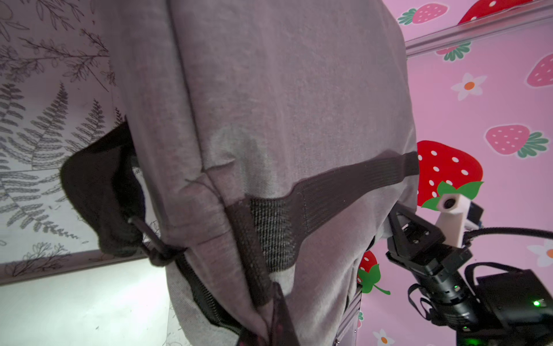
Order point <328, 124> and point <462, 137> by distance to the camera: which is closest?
Point <328, 124>.

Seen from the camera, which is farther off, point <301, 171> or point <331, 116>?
Point <331, 116>.

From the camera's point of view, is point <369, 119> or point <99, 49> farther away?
Point <369, 119>.

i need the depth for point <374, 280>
64.8cm.

